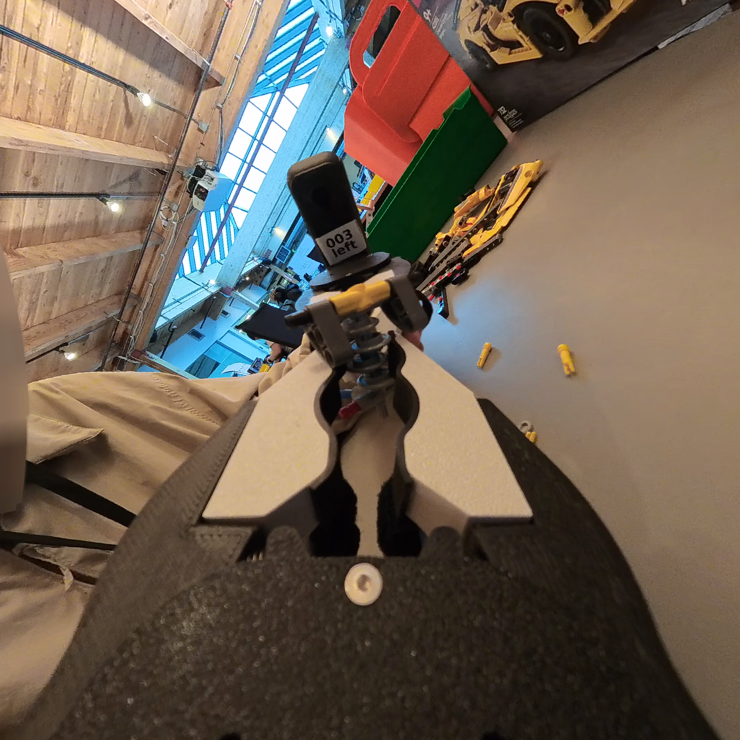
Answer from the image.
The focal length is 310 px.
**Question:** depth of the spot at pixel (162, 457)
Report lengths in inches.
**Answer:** 15.1 in.

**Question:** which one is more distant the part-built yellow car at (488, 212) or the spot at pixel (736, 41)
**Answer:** I think the part-built yellow car at (488, 212).

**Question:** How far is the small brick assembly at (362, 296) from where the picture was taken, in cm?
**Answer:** Somewhere near 11.2 cm.

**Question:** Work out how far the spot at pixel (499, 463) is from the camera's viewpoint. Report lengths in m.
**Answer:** Approximately 0.074 m.

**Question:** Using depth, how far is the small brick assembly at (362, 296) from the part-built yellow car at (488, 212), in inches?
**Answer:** I'd say 13.5 in.

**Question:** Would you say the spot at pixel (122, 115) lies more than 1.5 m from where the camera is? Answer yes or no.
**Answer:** yes

